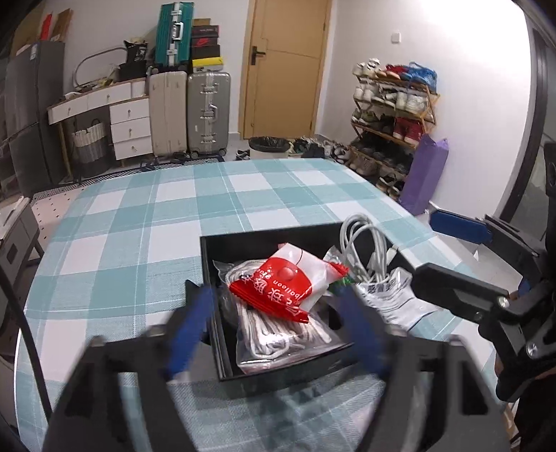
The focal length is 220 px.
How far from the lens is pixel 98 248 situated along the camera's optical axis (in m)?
0.235

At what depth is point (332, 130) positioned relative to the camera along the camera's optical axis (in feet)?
7.615

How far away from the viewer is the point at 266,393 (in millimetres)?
138

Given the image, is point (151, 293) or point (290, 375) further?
point (151, 293)

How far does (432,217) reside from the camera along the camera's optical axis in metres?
0.151

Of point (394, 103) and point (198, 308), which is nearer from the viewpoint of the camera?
point (198, 308)

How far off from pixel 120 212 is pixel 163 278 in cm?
18.7

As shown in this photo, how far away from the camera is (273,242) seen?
0.200m

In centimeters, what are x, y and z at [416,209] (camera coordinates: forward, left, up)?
(128.1, -93.8, 11.7)

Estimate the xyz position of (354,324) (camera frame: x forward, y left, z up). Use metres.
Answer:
(0.083, -0.033, -0.042)

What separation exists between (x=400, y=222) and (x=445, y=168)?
4.176 ft

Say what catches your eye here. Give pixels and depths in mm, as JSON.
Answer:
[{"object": "checked tablecloth", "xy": [134, 223], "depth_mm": 289}]

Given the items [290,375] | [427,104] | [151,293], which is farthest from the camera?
[427,104]

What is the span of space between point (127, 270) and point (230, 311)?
157 millimetres

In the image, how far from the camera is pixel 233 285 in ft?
0.511

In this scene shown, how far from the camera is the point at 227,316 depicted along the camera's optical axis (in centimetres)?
16.6

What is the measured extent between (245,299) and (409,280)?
0.450 ft

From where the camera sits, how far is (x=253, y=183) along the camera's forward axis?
433 mm
